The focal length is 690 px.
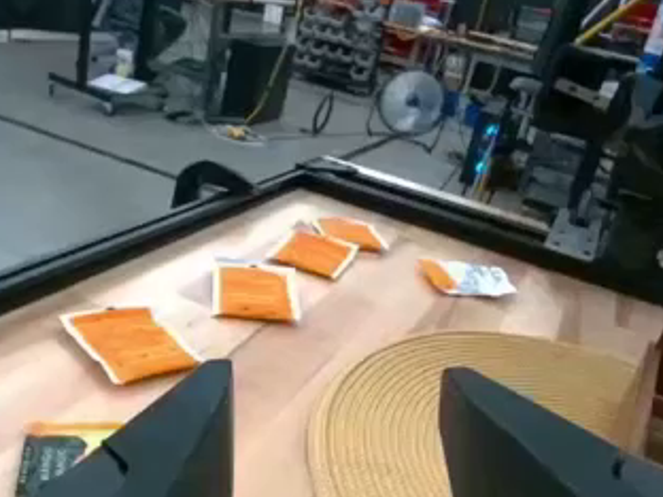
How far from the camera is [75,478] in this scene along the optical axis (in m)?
0.07

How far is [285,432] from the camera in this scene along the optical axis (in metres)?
0.30

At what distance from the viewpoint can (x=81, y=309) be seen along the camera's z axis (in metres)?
0.35

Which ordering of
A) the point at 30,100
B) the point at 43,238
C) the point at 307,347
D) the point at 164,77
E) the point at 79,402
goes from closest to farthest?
1. the point at 79,402
2. the point at 307,347
3. the point at 43,238
4. the point at 30,100
5. the point at 164,77

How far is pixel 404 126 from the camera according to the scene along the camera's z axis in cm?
351.6

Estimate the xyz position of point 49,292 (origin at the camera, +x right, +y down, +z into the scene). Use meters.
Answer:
(-0.159, 0.025, 0.376)

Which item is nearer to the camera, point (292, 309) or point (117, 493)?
point (117, 493)

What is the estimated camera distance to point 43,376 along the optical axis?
30.2 centimetres

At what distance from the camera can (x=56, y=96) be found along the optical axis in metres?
3.02

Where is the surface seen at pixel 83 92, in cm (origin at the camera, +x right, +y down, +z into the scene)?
(-116.8, -73.3, 318.4)

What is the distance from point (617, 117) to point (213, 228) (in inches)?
12.29

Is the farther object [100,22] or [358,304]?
[100,22]

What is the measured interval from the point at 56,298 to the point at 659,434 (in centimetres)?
31.3

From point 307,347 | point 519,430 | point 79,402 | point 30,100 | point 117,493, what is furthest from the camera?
point 30,100

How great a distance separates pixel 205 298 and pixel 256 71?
3.19 m

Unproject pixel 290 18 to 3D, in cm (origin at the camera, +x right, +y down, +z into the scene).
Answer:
(-21.7, -115.9, 350.3)

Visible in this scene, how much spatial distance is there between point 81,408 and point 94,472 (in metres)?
0.24

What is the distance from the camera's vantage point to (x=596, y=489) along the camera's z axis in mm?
68

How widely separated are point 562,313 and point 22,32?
388.9 centimetres

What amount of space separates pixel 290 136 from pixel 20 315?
2.95 metres

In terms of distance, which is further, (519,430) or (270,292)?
(270,292)

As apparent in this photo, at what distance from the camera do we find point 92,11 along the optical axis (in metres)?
3.31

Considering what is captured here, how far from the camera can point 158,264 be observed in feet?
1.33
